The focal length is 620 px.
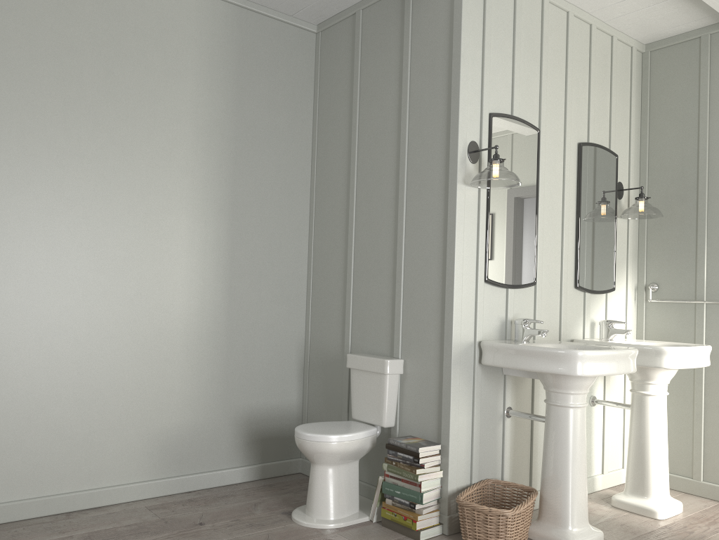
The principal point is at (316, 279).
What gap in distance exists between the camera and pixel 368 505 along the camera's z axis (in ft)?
10.5

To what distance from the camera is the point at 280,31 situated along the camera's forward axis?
3.74 m

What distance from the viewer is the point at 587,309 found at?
3590 mm

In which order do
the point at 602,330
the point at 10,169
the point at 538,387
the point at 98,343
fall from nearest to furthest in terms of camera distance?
the point at 10,169, the point at 98,343, the point at 538,387, the point at 602,330

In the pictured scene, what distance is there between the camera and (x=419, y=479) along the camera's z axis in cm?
279

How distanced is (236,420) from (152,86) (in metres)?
1.89

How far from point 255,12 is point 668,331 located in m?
3.15

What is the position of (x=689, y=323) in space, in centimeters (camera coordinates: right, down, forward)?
(224, 26, 373)

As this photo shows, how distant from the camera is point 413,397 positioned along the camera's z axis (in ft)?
10.1

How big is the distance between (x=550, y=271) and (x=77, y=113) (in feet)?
8.50

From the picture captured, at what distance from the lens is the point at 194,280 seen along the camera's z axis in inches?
134

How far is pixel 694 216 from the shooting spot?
373 centimetres

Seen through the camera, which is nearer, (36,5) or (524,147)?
(36,5)

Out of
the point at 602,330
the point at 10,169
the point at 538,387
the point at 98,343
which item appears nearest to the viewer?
the point at 10,169

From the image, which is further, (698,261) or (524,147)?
(698,261)

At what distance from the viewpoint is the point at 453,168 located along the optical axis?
294 centimetres

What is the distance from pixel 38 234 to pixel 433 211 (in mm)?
1892

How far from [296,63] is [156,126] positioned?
1045 mm

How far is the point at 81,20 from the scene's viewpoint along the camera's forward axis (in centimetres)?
304

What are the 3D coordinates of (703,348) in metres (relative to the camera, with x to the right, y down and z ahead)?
(2.03, 0.36, 3.24)

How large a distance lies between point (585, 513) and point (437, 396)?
83cm

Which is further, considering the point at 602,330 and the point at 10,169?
the point at 602,330

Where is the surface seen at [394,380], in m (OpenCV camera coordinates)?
(0.39, 0.51, 3.12)
